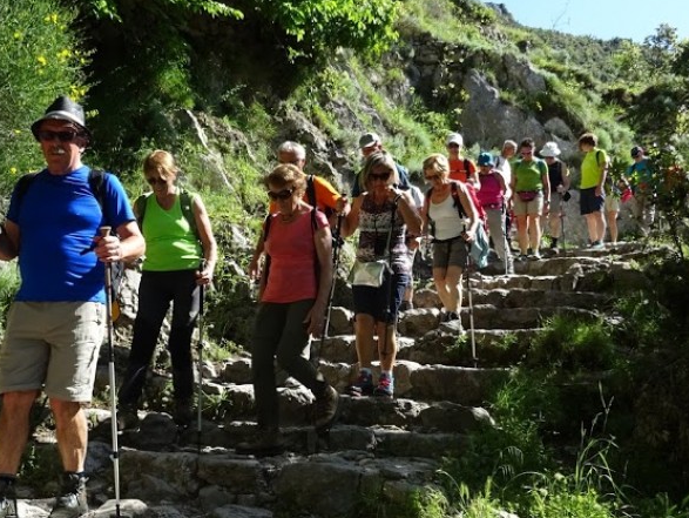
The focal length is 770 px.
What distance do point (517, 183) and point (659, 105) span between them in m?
15.9

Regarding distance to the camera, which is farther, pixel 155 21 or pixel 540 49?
pixel 540 49

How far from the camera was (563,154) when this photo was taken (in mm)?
23490

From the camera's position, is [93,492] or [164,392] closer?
[93,492]

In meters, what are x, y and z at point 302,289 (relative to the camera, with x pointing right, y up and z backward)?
(-0.32, -0.23, -5.78)

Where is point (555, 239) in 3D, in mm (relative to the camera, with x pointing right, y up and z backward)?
(3970, 374, -14739)

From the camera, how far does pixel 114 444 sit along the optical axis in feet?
14.7

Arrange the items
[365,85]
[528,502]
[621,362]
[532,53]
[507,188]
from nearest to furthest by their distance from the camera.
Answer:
[528,502]
[621,362]
[507,188]
[365,85]
[532,53]

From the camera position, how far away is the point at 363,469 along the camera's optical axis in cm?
521

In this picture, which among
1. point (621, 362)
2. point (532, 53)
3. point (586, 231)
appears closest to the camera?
point (621, 362)

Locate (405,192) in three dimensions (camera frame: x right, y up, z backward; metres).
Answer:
(0.57, 0.63, -7.33)

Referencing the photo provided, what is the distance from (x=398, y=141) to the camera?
18.3m

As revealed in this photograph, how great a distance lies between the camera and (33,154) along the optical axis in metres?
7.94

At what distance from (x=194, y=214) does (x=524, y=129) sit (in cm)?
1870

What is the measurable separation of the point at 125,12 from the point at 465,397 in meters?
7.92

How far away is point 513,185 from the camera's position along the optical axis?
12.4 m

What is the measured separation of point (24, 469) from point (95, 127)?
6383mm

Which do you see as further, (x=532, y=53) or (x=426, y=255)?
(x=532, y=53)

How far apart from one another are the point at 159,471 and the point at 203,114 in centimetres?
842

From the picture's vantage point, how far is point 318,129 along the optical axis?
15.2 metres

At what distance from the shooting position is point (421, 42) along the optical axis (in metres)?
23.7

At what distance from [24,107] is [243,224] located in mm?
3749

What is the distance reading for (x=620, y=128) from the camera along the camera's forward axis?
25770mm
